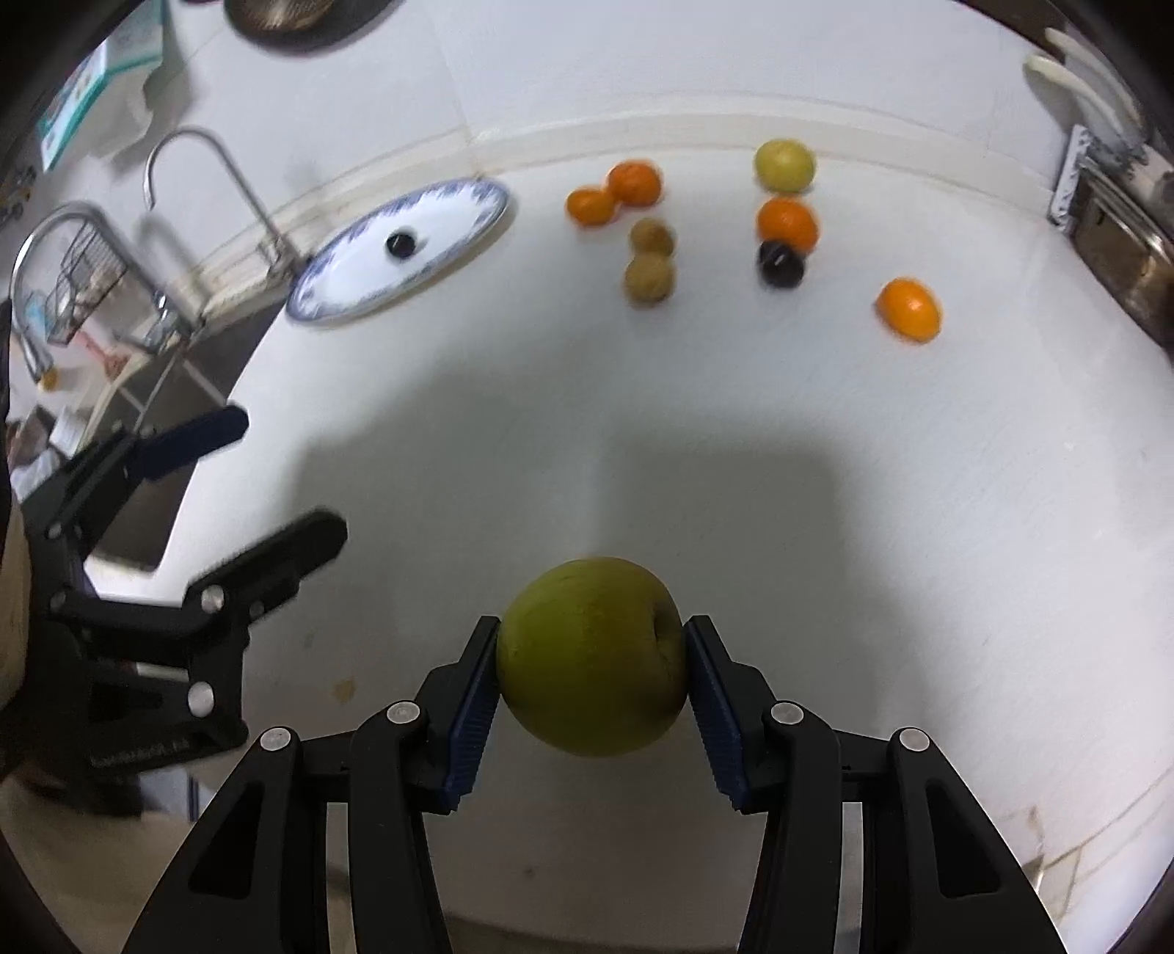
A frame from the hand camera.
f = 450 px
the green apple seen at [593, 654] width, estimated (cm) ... 4.4
